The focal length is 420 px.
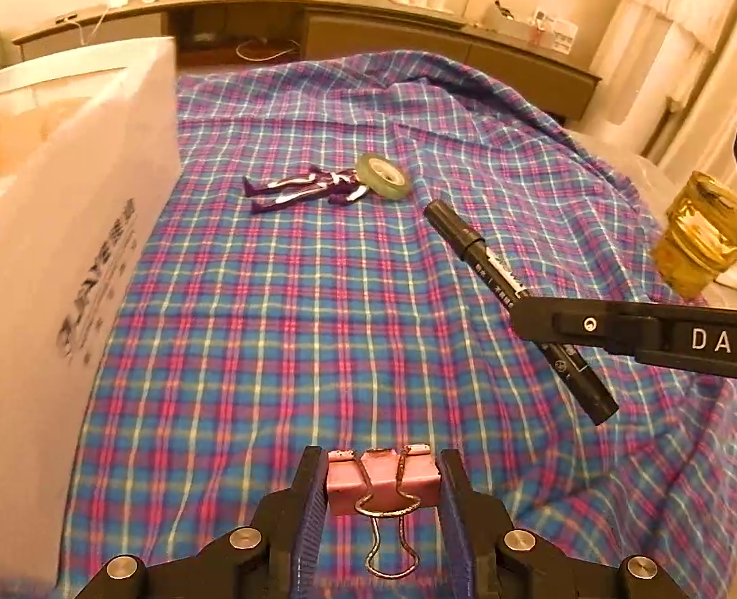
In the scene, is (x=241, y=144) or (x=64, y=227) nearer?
(x=64, y=227)

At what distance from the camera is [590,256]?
0.320 meters

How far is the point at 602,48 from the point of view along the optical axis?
1394 mm

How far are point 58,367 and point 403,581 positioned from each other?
183 millimetres

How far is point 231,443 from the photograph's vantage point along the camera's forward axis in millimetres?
178

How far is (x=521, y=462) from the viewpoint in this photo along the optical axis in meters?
0.189

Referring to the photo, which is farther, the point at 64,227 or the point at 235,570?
the point at 64,227

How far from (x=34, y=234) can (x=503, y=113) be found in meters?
0.484

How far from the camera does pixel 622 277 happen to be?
29.1 centimetres

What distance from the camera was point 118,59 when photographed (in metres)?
0.224

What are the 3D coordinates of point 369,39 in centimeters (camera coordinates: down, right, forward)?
(-90.5, -0.2, 124.1)

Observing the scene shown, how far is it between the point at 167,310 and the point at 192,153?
7.19 inches

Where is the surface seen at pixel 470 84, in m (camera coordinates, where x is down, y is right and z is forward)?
(-0.267, 0.120, 0.452)

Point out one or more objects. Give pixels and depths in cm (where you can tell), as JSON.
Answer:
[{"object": "white container box", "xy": [13, 310]}, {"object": "pink binder clip", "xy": [383, 479], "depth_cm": 10.2}, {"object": "marker", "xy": [472, 243], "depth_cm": 19.2}]

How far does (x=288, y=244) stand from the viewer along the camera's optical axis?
272mm

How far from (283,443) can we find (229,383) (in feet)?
0.141

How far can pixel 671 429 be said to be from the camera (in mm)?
206
